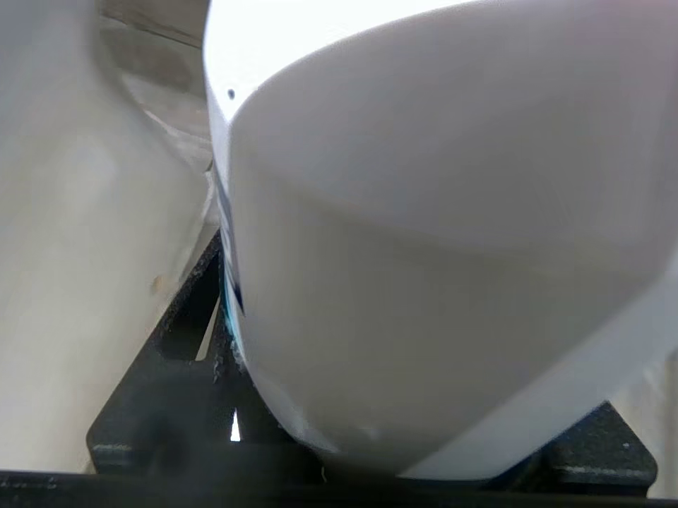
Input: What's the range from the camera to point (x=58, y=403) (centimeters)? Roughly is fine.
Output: Roughly 27 cm.
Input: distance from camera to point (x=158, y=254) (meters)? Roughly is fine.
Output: About 0.36 m.
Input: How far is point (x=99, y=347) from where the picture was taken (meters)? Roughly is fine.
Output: 0.30 m, roughly.
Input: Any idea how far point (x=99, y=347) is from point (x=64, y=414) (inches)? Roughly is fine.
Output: It's about 2 in.
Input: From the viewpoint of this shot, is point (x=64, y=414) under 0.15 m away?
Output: no
